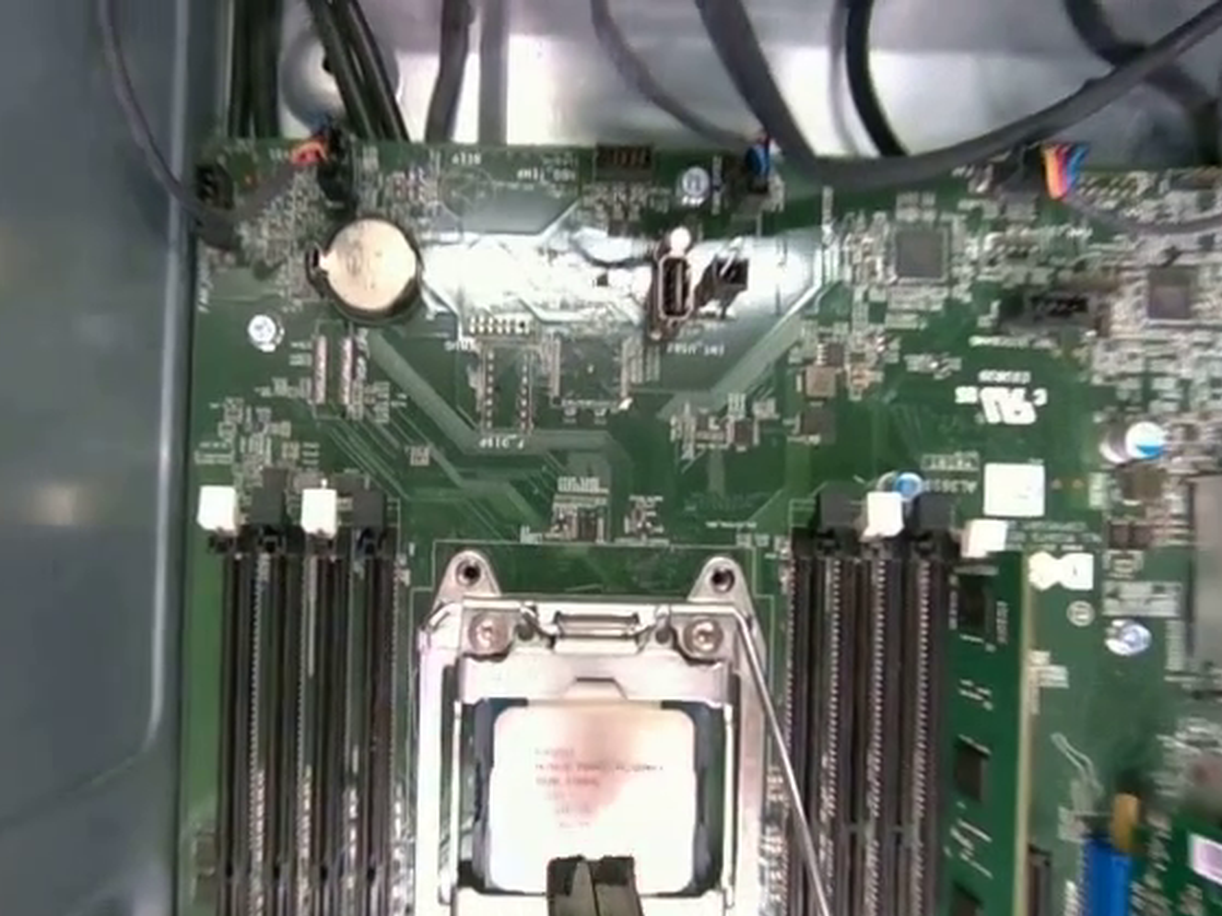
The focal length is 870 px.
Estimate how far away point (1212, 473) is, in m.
0.195
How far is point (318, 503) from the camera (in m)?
0.174
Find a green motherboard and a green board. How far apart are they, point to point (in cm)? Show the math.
Green motherboard: at (589, 377), depth: about 19.5 cm
Green board: at (947, 333), depth: about 19.6 cm
Gap across the image: about 8.3 cm
Depth gap = 19.6 - 19.5 = 0.1 cm
Straight-line distance = sqrt(gap across the image^2 + depth gap^2) = sqrt(8.3^2 + 0.1^2) = 8.3 cm
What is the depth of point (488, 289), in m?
0.195
